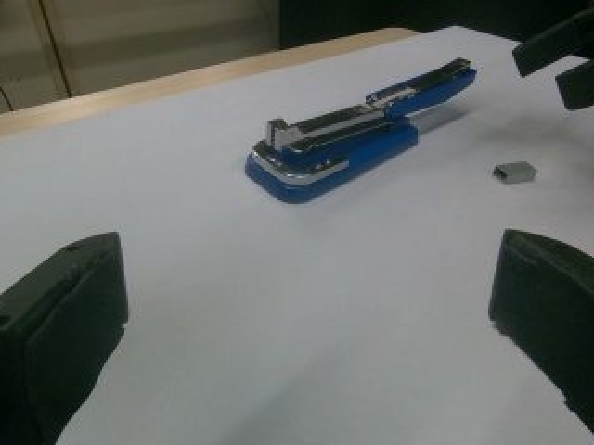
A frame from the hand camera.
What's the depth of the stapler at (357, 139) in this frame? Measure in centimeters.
The stapler at (357, 139) sits about 28.4 centimeters away.
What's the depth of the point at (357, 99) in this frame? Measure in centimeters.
The point at (357, 99) sits about 37.4 centimeters away.
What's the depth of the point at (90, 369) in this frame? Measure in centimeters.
The point at (90, 369) sits about 7.4 centimeters away.
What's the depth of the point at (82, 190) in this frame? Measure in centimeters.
The point at (82, 190) sits about 24.7 centimeters away.
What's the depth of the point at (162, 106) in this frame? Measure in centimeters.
The point at (162, 106) sits about 34.1 centimeters away.
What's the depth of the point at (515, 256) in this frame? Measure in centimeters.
The point at (515, 256) sits about 8.9 centimeters away.
